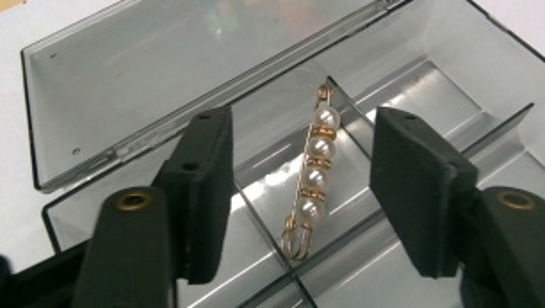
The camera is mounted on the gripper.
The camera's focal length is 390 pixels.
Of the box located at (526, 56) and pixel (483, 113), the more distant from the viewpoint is pixel (483, 113).
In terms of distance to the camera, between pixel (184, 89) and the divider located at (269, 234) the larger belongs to pixel (184, 89).
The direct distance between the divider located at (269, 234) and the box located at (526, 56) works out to twelve centimetres.
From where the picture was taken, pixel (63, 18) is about twenty-three centimetres away.
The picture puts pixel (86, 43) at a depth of twenty-two centimetres.
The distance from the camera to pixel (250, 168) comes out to eighteen centimetres.
